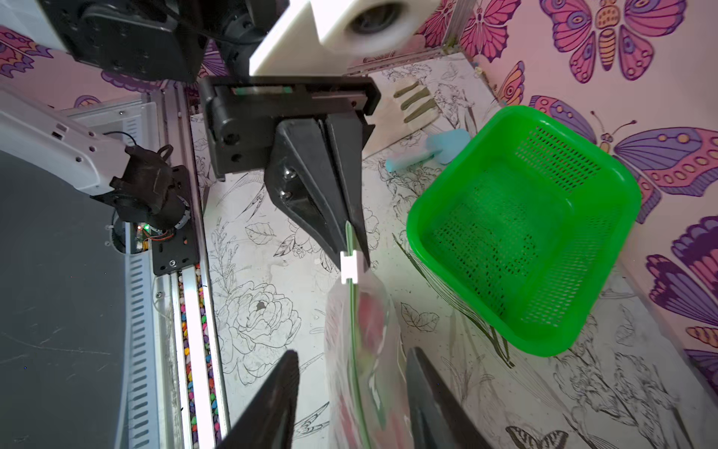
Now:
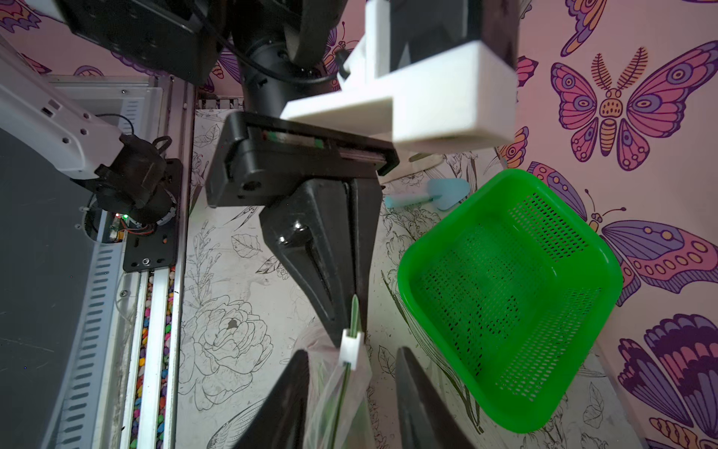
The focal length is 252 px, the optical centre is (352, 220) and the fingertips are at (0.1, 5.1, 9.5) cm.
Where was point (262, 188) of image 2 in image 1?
[243, 141]
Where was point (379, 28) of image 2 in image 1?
out of view
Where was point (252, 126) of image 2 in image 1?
[219, 85]
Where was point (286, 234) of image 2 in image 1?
[282, 185]
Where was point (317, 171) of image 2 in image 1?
[286, 112]
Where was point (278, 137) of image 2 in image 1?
[245, 91]
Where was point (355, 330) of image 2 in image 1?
[351, 249]
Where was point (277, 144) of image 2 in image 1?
[245, 96]
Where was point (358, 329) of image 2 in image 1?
[356, 249]
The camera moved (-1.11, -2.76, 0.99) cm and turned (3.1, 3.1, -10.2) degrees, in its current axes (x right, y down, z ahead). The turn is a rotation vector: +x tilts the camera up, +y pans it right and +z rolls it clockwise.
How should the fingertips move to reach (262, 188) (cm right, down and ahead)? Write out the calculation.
Match in image 1: (243, 141)
Lens distortion: small
With the camera's turn undone = (243, 141) rotated by (-3.1, -3.1, 10.2) degrees = (243, 135)
Parallax in y = 135 - 188 = -53 px
Pixels from centre = 135 - 220 = -85 px
Depth = (focal length * move down - pixels from centre * move ahead) / parallax = (252 * (-2.76) - (-85) * 0.99) / (-53) = (-695.52 - (-84.15)) / (-53) = -611.37 / (-53) = 11.5 cm
Right of the camera = (x - centre x) * depth / focal length = (262 - 352) * 11.5 / 252 = -4.1 cm
Down from the camera = (y - centre y) * depth / focal length = (188 - 220) * 11.5 / 252 = -1.5 cm
Offset = (right, down, depth) - fingertips = (-4.1, -1.5, 11.5) - (0.1, 5.1, 9.5) = (-4.2, -6.6, 2.0) cm
Would the fingertips close on that exact spot? no
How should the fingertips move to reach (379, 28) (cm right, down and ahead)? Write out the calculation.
Match in image 1: out of view, so can't triangulate
Depth ≈ 7.8 cm
Right of the camera ≈ 0.8 cm
Down from the camera ≈ -5.5 cm
Offset = (right, down, depth) - fingertips = (0.8, -5.5, 7.8) - (0.1, 5.1, 9.5) = (0.7, -10.6, -1.7) cm
Would the fingertips close on that exact spot? no
